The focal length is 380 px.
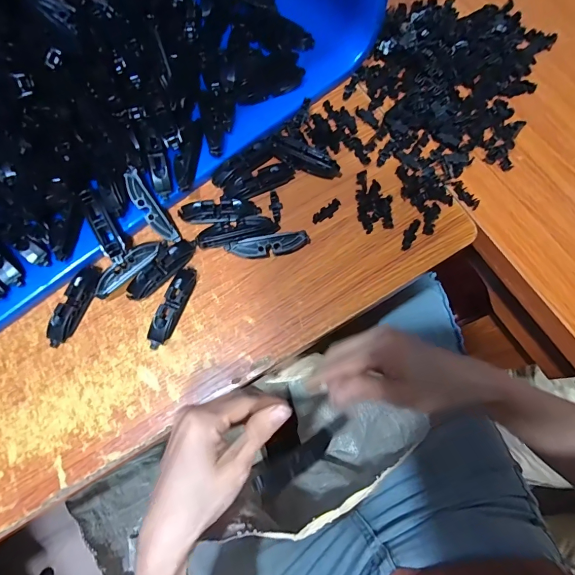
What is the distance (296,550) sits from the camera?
435 millimetres

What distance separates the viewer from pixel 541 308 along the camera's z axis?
1.245 ft

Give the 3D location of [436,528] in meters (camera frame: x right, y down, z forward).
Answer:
(0.148, 0.239, 0.374)

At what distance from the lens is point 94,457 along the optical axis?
12.84 inches

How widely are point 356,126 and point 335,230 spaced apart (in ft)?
0.42

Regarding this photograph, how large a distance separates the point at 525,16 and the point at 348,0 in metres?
0.25

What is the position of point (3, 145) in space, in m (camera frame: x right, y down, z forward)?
(-0.264, -0.132, 0.351)

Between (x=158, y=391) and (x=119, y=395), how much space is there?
0.04 meters

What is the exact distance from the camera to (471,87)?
44.1 cm

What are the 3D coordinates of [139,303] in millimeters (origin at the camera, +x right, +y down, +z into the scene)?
(-144, 16, 367)

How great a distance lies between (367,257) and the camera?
1.252ft

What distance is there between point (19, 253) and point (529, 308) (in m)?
0.51

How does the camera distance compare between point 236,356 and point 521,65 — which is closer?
point 236,356

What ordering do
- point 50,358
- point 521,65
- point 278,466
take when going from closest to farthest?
point 50,358 < point 521,65 < point 278,466

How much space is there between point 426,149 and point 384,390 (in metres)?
0.28

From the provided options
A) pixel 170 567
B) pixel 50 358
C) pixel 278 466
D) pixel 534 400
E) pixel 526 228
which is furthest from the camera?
pixel 278 466

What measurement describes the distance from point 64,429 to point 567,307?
48.6 centimetres

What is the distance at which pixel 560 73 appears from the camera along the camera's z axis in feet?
1.50

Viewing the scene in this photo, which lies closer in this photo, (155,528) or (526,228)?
(155,528)

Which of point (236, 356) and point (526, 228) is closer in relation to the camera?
point (236, 356)

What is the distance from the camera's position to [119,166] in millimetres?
366

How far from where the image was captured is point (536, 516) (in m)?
0.41

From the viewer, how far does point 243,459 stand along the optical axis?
0.823 feet
